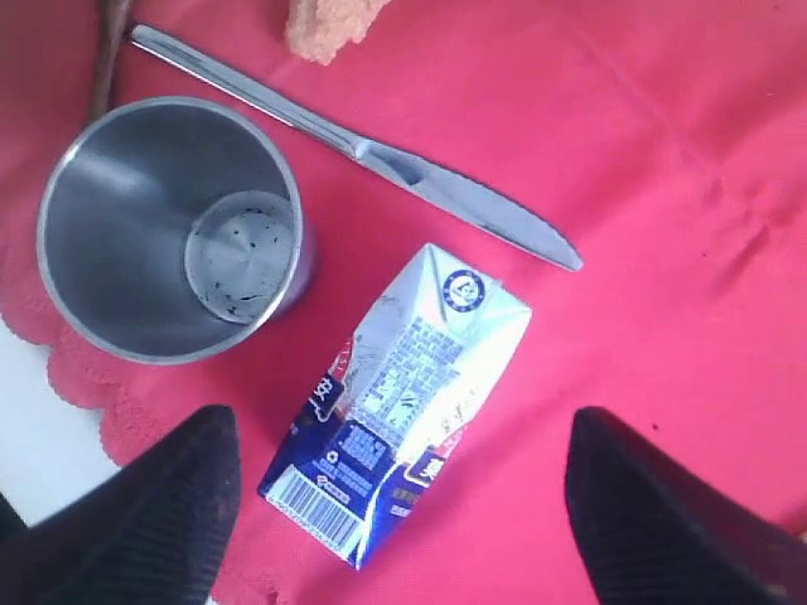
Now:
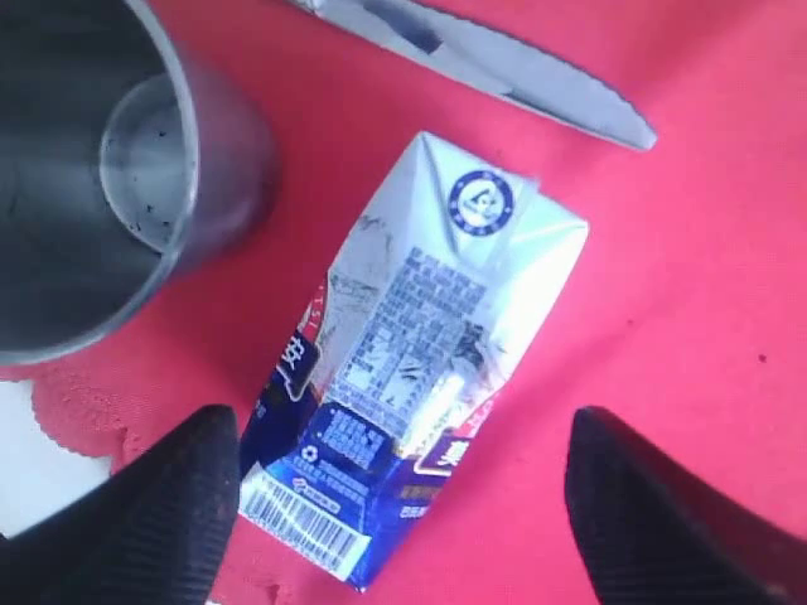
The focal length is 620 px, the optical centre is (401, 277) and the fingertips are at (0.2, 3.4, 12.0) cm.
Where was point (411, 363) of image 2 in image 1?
[410, 394]
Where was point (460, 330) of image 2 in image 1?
[445, 374]
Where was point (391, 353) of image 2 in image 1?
[396, 387]
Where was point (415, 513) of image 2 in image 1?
[401, 513]
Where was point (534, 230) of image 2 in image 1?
[496, 310]
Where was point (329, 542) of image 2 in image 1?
[338, 527]
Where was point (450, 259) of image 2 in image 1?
[441, 326]
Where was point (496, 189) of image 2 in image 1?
[474, 283]
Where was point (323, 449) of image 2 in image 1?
[342, 454]
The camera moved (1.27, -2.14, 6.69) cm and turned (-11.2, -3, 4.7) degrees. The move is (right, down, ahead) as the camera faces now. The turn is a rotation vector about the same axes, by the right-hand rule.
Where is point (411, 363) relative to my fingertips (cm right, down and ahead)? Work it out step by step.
In image 1: (410, 394)
Lens distortion: small
With the camera's turn undone = (410, 394) rotated by (11.2, 3, -4.7) degrees = (447, 269)
Disparity in y = 269 - 363 = -94 px
Pixels from centre = 269 - 277 = -8 px
Depth = (focal length * move down - pixels from centre * move ahead) / disparity = (620 * (-2.14) - (-8) * 6.69) / (-94) = (-1326.8 - (-53.52)) / (-94) = -1273.28 / (-94) = 13.5 cm
Right of the camera = (x - centre x) * depth / focal length = (411 - 401) * 13.5 / 620 = 0.2 cm
Down from the camera = (y - centre y) * depth / focal length = (363 - 277) * 13.5 / 620 = 1.9 cm
From the fingertips = (right, down, depth) - fingertips = (0.2, 1.9, 13.5) - (0.2, 3.4, 12.0) = (0.0, -1.5, 1.5) cm
If I closed now, would that point be between the fingertips? no
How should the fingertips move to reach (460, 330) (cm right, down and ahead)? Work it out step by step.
In image 1: (445, 374)
Lens distortion: small
With the camera's turn undone = (445, 374) rotated by (11.2, 3, -4.7) degrees = (480, 247)
Disparity in y = 247 - 330 = -83 px
Pixels from centre = 247 - 277 = -30 px
Depth = (focal length * move down - pixels from centre * move ahead) / disparity = (620 * (-2.14) - (-30) * 6.69) / (-83) = (-1326.8 - (-200.7)) / (-83) = -1126.1 / (-83) = 13.6 cm
Right of the camera = (x - centre x) * depth / focal length = (460 - 401) * 13.6 / 620 = 1.3 cm
Down from the camera = (y - centre y) * depth / focal length = (330 - 277) * 13.6 / 620 = 1.2 cm
From the fingertips = (right, down, depth) - fingertips = (1.3, 1.2, 13.6) - (0.2, 3.4, 12.0) = (1.1, -2.2, 1.6) cm
If I closed now, would that point be between the fingertips? no
